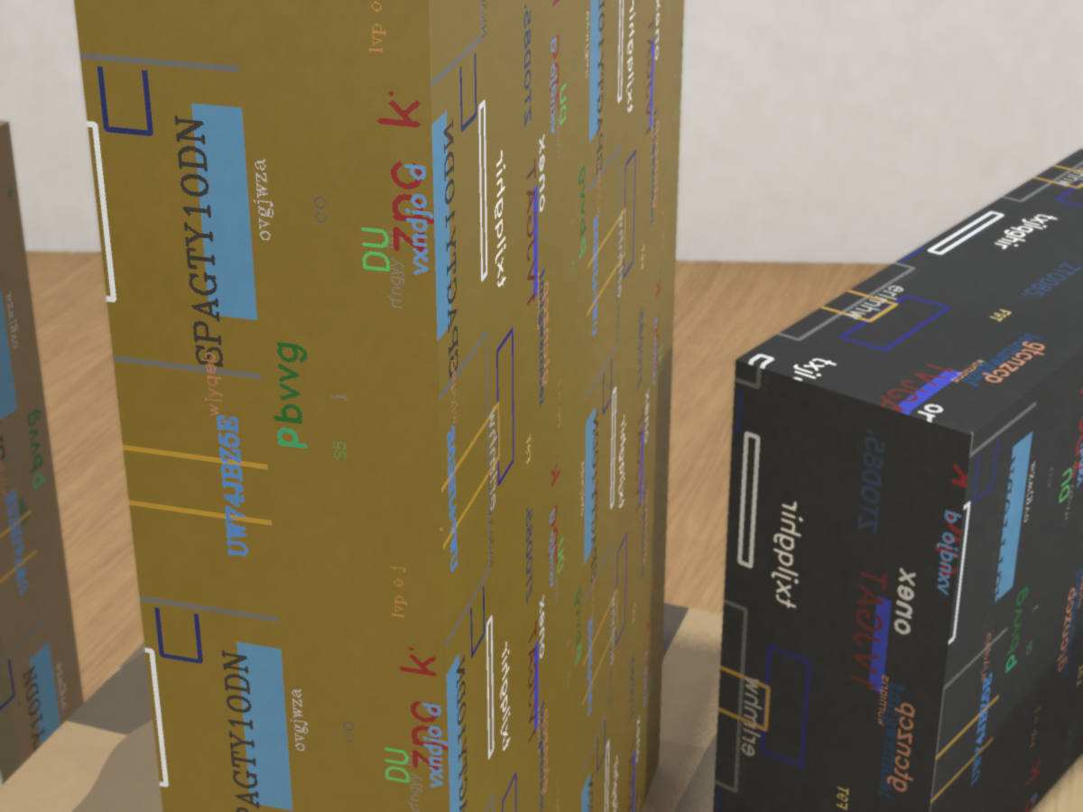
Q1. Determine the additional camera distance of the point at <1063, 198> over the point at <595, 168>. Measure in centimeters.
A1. Approximately 16.6 centimeters

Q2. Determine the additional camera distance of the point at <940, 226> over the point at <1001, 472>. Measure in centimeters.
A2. Approximately 245.5 centimeters

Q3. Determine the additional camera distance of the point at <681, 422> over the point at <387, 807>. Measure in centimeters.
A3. Approximately 212.5 centimeters

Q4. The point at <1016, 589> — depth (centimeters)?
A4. Approximately 48.1 centimeters

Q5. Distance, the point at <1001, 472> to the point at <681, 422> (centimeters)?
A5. Approximately 202.2 centimeters

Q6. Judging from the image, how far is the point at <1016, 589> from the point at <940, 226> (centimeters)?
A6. Approximately 249.1 centimeters

